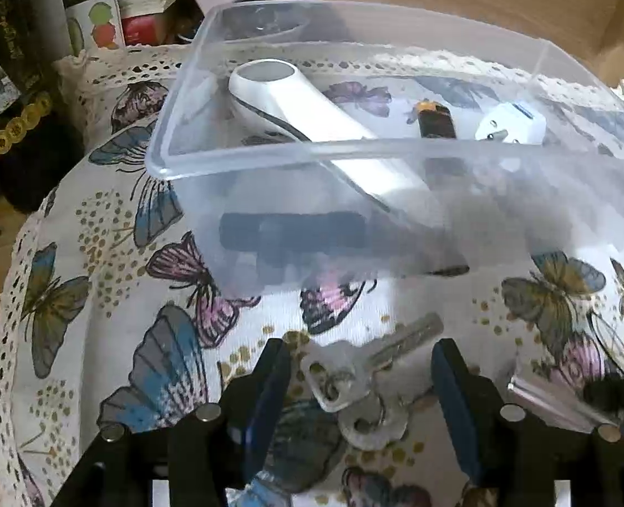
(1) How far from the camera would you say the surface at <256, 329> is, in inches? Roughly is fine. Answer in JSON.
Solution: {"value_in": 5}
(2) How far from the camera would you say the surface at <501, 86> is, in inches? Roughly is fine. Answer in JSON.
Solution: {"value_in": 10}
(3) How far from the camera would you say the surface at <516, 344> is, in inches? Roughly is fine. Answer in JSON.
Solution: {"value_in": 5}
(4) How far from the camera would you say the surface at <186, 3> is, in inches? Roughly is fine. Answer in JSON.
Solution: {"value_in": 8}
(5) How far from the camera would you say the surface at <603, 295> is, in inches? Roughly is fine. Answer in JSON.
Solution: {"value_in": 5}
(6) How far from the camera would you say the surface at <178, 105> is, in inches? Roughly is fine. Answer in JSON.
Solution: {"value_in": 3}
